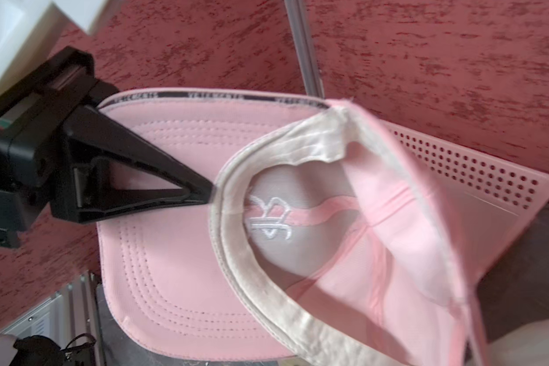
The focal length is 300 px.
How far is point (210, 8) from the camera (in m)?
0.623
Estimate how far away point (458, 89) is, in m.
0.519
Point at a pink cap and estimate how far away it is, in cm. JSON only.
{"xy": [314, 265], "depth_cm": 23.5}
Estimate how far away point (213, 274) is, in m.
0.211
